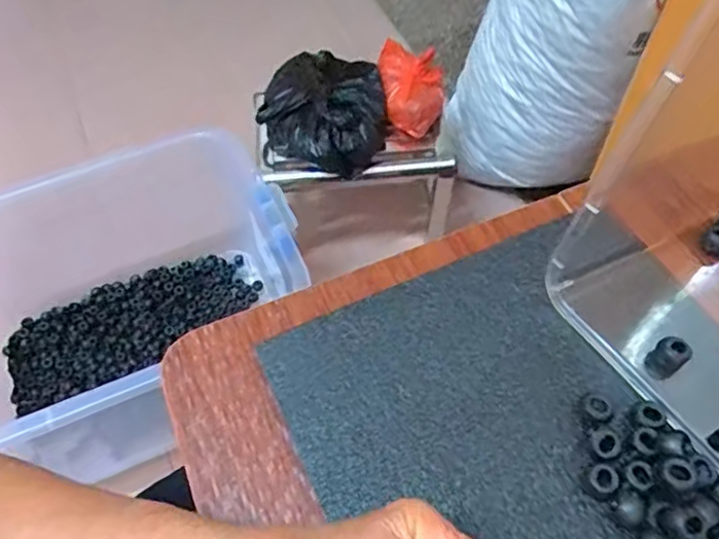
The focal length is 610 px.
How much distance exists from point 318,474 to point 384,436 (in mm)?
40

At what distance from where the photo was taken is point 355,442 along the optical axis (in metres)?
0.32

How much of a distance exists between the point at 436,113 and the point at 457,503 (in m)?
0.68

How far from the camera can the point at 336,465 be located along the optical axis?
316mm

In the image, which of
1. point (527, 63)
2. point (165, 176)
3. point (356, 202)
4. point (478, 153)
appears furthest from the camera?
point (165, 176)

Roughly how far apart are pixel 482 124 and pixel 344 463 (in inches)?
30.54

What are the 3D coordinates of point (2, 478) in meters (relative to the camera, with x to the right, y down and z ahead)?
(-0.164, 0.096, 0.278)

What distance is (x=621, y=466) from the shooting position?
302mm

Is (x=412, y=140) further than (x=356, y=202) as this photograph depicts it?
No

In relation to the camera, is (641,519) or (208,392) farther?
(208,392)

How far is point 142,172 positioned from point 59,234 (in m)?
0.21

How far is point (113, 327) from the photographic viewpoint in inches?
37.29

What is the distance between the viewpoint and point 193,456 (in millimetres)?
332

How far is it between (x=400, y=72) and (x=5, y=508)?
2.505 ft

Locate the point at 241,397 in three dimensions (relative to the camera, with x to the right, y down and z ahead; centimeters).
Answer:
(-6.8, 7.4, 35.1)

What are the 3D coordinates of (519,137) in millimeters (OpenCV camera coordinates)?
(246, -203, 930)

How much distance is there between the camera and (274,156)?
91.9 centimetres

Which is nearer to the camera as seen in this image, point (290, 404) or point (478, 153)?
point (290, 404)

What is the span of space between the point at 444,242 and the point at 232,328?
5.86 inches

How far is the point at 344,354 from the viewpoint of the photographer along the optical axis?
349 millimetres

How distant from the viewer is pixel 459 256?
0.39 m

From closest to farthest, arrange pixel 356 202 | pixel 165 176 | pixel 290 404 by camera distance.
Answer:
pixel 290 404
pixel 356 202
pixel 165 176

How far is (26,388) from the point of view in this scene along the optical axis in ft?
2.92
